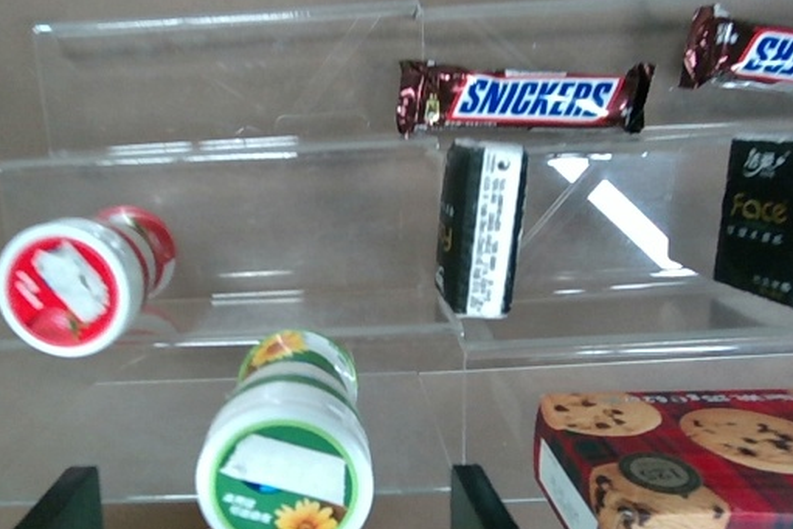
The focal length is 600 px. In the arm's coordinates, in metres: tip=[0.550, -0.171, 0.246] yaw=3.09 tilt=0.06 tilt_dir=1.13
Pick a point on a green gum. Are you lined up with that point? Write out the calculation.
Green gum: pixel (287, 453)
Spot straight below the gripper: (285, 428)
Gap right in the image ≈ 0.000 m
Gap up in the image ≈ -0.007 m
Image right, in the arm's axes = (cos(yaw), sin(yaw)) = (cos(3.09), sin(3.09)) = (-0.999, 0.052)
Image up, in the arm's axes = (-sin(yaw), cos(yaw)) = (-0.052, -0.999)
Move = gap right × image right + gap up × image up = 0.000 × (-0.999, 0.052) + (-0.007) × (-0.052, -0.999) = (0.000, 0.007) m
Goal = tip + move = (0.550, -0.171) + (0.000, 0.007) = (0.550, -0.164) m
Length of the move = √(0.000² + 0.007²) = 0.007 m
Lined up (within 0.02 m)? 0.007 < 0.02, so yes
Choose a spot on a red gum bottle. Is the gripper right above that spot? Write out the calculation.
Red gum bottle: pixel (81, 280)
Spot straight below the gripper: (285, 428)
Gap right in the image ≈ -0.084 m
Gap up in the image ≈ 0.035 m
Image right, in the arm's axes = (cos(yaw), sin(yaw)) = (cos(3.09), sin(3.09)) = (-0.999, 0.052)
Image up, in the arm's axes = (-sin(yaw), cos(yaw)) = (-0.052, -0.999)
Move = gap right × image right + gap up × image up = -0.084 × (-0.999, 0.052) + 0.035 × (-0.052, -0.999) = (0.082, -0.039) m
Goal = tip + move = (0.550, -0.171) + (0.082, -0.039) = (0.632, -0.210) m
Length of the move = √(0.082² + (-0.039)²) = 0.091 m
Lined up (within 0.02 m)? 0.091 ≥ 0.02, so no
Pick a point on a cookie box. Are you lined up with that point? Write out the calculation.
Cookie box: pixel (672, 489)
Spot straight below the gripper: (285, 428)
Gap right in the image ≈ 0.123 m
Gap up in the image ≈ -0.027 m
Image right, in the arm's axes = (cos(yaw), sin(yaw)) = (cos(3.09), sin(3.09)) = (-0.999, 0.052)
Image up, in the arm's axes = (-sin(yaw), cos(yaw)) = (-0.052, -0.999)
Move = gap right × image right + gap up × image up = 0.123 × (-0.999, 0.052) + (-0.027) × (-0.052, -0.999) = (-0.121, 0.033) m
Goal = tip + move = (0.550, -0.171) + (-0.121, 0.033) = (0.429, -0.138) m
Length of the move = √((-0.121)² + 0.033²) = 0.125 m
Lined up (within 0.02 m)? 0.125 ≥ 0.02, so no
